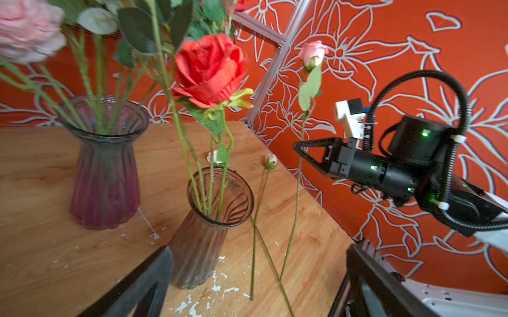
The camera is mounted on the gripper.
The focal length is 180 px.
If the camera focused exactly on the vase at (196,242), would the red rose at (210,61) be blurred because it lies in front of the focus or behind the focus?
in front of the focus
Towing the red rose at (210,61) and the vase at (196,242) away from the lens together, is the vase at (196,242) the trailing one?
no
